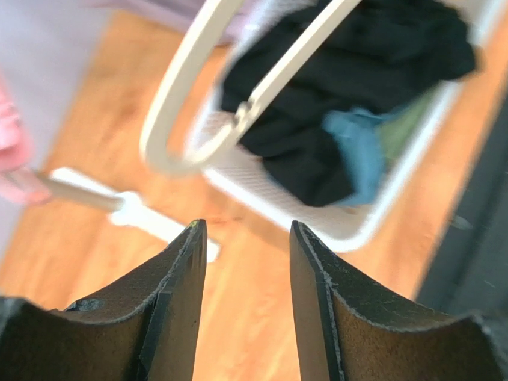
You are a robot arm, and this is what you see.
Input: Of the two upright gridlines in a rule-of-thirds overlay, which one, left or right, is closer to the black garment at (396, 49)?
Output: right
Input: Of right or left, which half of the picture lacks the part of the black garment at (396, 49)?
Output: left
